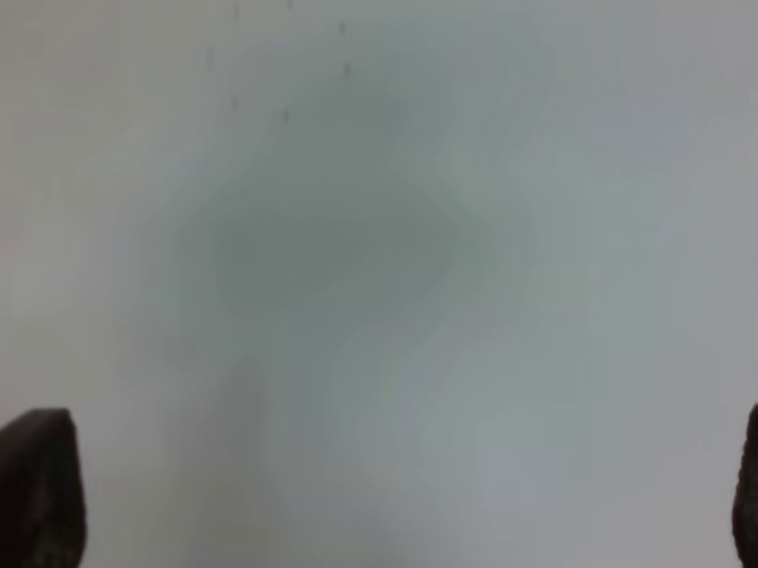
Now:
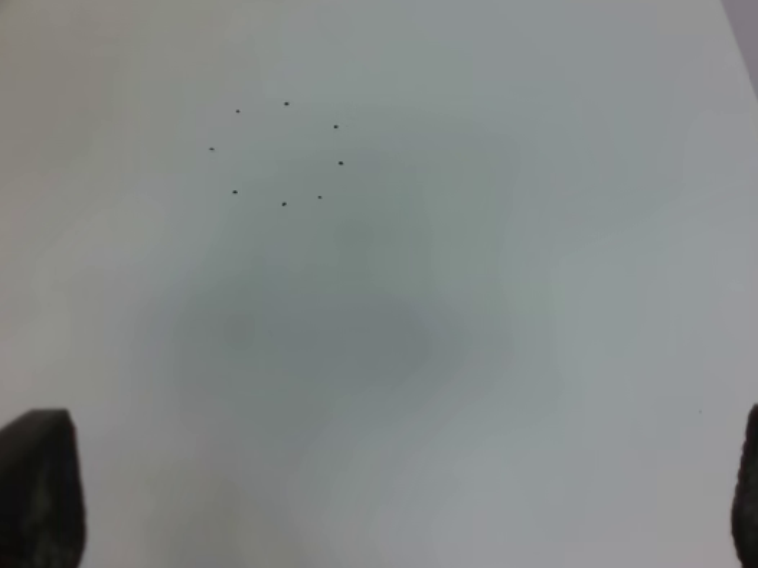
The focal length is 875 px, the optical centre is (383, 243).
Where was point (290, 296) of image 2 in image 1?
[293, 213]
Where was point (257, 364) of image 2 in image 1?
[259, 285]
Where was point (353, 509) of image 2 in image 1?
[360, 436]
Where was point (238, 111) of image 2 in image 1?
[236, 10]
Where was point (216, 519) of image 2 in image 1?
[220, 447]
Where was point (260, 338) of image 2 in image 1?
[262, 258]
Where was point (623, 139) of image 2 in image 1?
[649, 39]
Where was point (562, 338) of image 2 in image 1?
[579, 257]
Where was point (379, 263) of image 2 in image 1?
[387, 177]
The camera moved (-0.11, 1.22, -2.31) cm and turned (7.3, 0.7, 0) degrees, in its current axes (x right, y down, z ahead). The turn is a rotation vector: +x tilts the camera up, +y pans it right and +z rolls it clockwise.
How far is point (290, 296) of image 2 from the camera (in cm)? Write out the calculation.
In image 1: (293, 213)
Lens distortion: small
Corrected for the turn = (293, 213) rotated by (-7.3, -0.7, 0) degrees = (282, 325)
Shift in y = 325 - 296 = 29 px
Pixels from centre = 325 - 243 = 82 px
Depth = (focal length * move down - pixels from centre * move ahead) / shift = (875 * 1.22 - 82 * (-2.31)) / 29 = (1067.5 - (-189.42)) / 29 = 1256.92 / 29 = 43.3 cm
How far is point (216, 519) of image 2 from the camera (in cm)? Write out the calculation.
In image 1: (220, 447)
Lens distortion: small
Corrected for the turn = (220, 447) rotated by (-7.3, -0.7, 0) degrees = (202, 569)
Shift in y = 569 - 519 = 50 px
Pixels from centre = 569 - 243 = 326 px
Depth = (focal length * move down - pixels from centre * move ahead) / shift = (875 * 1.22 - 326 * (-2.31)) / 50 = (1067.5 - (-753.06)) / 50 = 1820.56 / 50 = 36.4 cm
